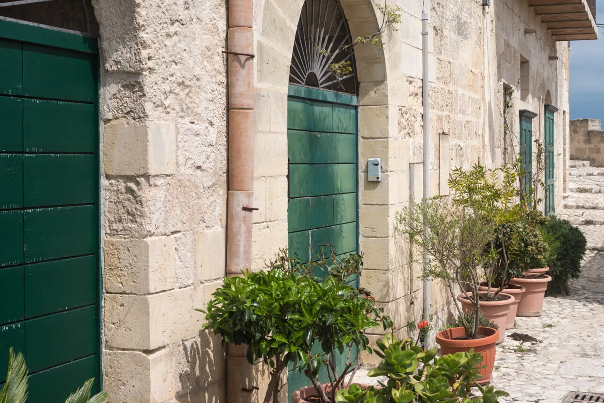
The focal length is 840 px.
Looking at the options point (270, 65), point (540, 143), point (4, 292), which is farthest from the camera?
point (540, 143)

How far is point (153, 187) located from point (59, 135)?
1.41 ft

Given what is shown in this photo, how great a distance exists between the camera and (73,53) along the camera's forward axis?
11.5 ft

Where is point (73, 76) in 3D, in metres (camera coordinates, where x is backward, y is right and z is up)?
(-3.52, -0.94, 0.52)

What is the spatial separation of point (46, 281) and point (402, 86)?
380 centimetres

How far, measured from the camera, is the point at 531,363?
6.83 metres

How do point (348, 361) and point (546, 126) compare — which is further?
point (546, 126)

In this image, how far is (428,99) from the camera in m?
7.02

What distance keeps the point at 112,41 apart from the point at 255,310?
4.20 ft

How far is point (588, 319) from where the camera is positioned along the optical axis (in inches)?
339

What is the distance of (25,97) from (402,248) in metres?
3.92

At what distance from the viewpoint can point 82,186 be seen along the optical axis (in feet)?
11.8

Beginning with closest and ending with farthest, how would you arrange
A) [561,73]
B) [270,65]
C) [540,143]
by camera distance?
1. [270,65]
2. [540,143]
3. [561,73]

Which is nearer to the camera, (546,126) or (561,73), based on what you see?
(546,126)

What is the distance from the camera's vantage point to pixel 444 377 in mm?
3782

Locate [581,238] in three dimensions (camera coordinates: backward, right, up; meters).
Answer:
(-10.30, 3.47, -0.47)

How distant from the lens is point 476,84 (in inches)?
340

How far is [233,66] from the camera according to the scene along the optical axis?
405 cm

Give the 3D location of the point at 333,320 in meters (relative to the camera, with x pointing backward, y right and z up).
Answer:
(-3.65, 0.14, -0.51)

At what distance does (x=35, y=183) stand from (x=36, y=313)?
0.51 meters

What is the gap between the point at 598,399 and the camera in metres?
5.77

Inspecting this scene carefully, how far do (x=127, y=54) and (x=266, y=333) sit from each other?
1.31m
